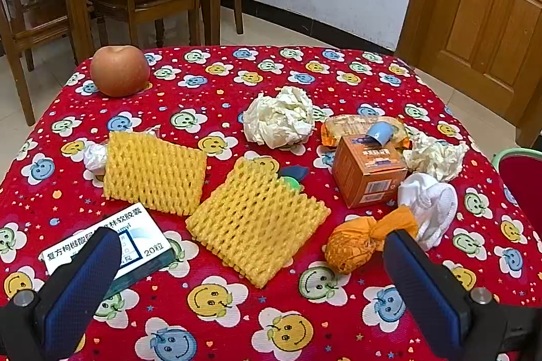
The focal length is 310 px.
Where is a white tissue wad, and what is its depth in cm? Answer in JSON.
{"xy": [276, 121], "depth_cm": 29.1}
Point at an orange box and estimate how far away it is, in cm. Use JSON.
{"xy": [370, 174], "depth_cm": 22.9}
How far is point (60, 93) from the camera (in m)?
0.370
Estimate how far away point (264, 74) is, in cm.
42.3
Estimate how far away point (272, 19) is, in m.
2.142
